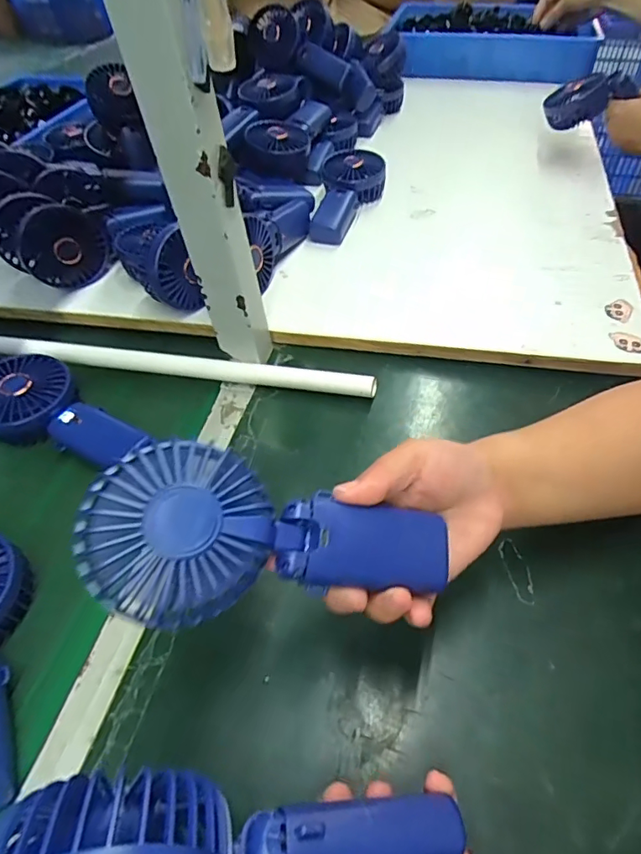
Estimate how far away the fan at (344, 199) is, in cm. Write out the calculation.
Endpoints: (360, 149), (337, 246)
Physical size ~ 13.4 cm
Apparent size = sqrt((360 - 337)**2 + (246 - 149)**2) = 100 px
Focal length ~ 500 px
Depth = focal length * physical size / apparent size = 500 * 13.4 / 100 = 67.0 cm
